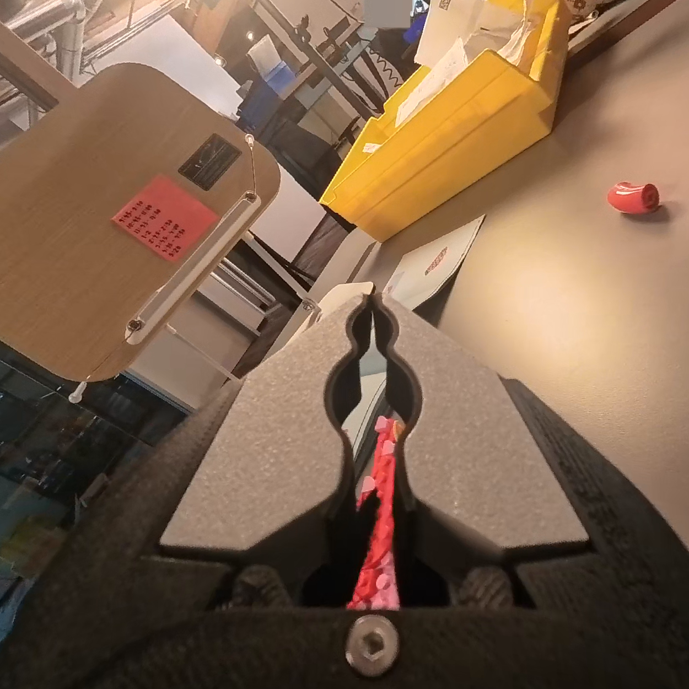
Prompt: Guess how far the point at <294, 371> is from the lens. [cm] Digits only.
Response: 10

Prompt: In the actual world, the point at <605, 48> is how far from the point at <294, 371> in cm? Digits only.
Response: 58

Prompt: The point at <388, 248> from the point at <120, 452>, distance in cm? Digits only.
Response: 452

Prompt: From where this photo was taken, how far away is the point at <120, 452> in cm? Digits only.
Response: 439

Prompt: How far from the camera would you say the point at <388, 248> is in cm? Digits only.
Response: 58

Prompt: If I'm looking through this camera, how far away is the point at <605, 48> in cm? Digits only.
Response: 46

